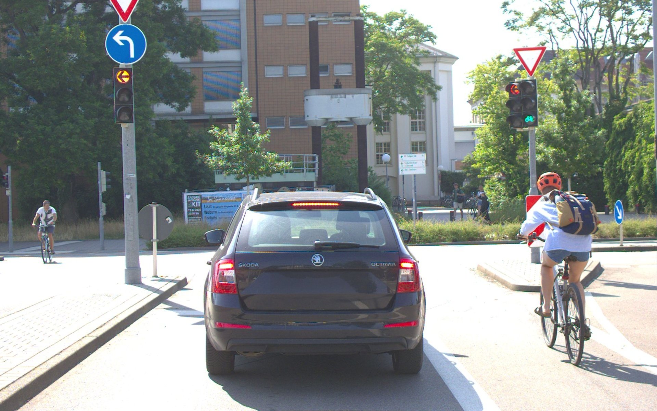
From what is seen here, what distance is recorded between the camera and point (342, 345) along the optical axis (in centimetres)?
835

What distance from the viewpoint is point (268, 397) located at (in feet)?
27.8

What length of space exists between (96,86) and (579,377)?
4948 centimetres

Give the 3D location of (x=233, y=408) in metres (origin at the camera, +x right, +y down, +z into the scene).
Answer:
(-0.64, 1.41, 8.05)

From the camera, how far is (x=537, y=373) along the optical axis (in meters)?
9.68

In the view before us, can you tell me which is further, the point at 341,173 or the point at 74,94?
the point at 341,173

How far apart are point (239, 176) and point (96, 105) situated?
25.2 feet

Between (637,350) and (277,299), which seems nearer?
(277,299)

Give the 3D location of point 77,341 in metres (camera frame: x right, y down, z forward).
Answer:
(-2.28, 1.27, 10.74)

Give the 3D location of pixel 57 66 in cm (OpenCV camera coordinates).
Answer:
(-1243, -617, 5416)

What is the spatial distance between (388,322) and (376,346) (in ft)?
0.63

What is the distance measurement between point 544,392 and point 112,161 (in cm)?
4908

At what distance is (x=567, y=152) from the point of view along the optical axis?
4211cm

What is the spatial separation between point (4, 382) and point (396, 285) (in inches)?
115

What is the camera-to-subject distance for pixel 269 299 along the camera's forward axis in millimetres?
8580

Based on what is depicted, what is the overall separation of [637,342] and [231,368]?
14.7 feet

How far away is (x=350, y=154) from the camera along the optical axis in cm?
7028

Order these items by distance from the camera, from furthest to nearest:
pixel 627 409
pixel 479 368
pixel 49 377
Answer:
1. pixel 479 368
2. pixel 49 377
3. pixel 627 409

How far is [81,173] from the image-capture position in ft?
199

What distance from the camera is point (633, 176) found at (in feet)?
212

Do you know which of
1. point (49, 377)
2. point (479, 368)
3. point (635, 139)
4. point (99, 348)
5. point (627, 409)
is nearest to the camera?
point (627, 409)

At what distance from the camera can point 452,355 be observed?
10.6m
